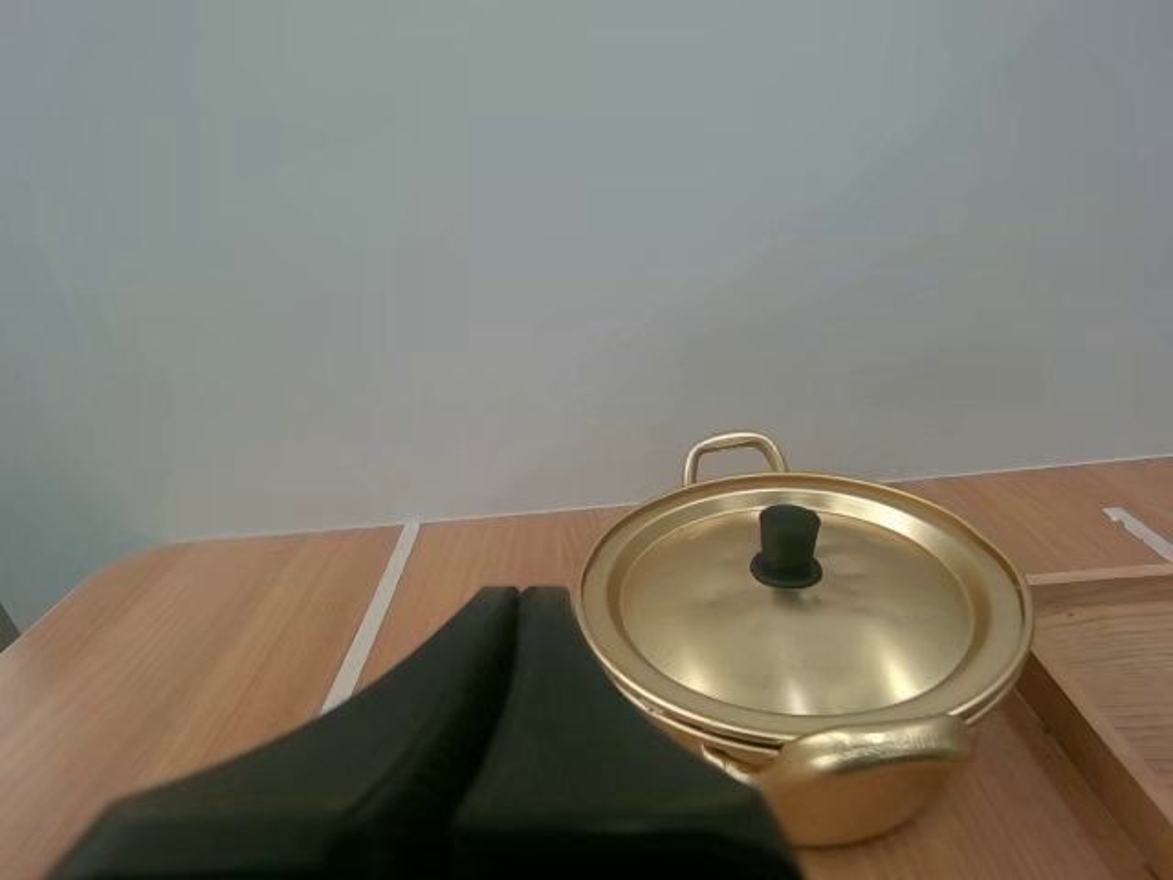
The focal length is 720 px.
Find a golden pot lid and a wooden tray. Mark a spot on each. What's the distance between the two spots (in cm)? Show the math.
Golden pot lid: pixel (779, 605), depth ≈ 26.2 cm
Wooden tray: pixel (1096, 679), depth ≈ 30.2 cm
Offset across the image ≈ 15.2 cm
Depth offset = 30.2 − 26.2 = 4.0 cm
Distance = √(offset across the image² + depth offset²) = √(15.2² + 4.0²) = 15.7 cm
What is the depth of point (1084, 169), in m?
0.40
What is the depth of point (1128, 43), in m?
0.38
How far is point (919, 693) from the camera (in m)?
0.22
